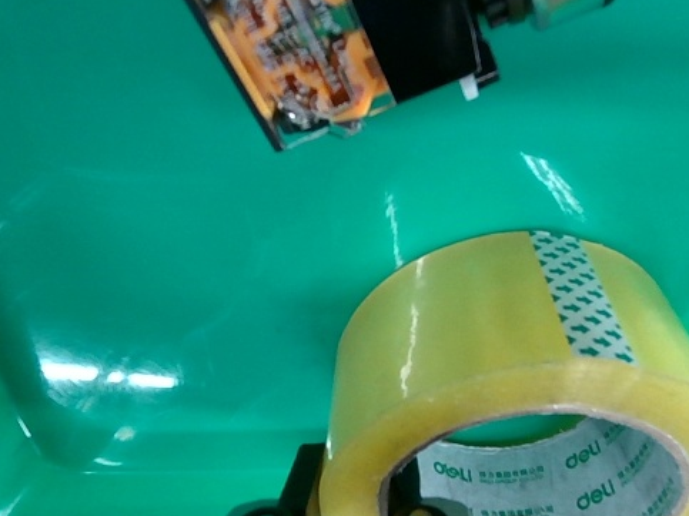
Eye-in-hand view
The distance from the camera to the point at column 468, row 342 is 119 mm.
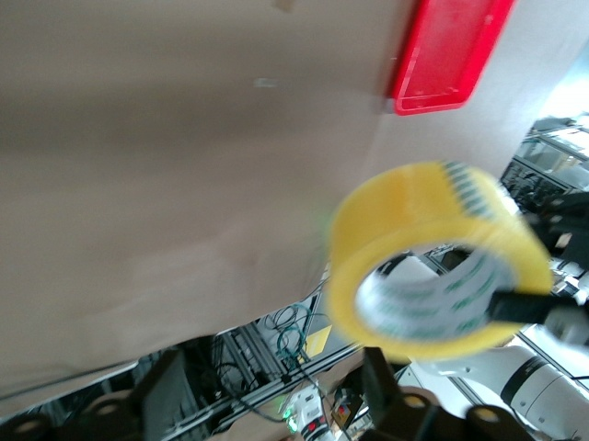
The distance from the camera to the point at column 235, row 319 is 915 mm.
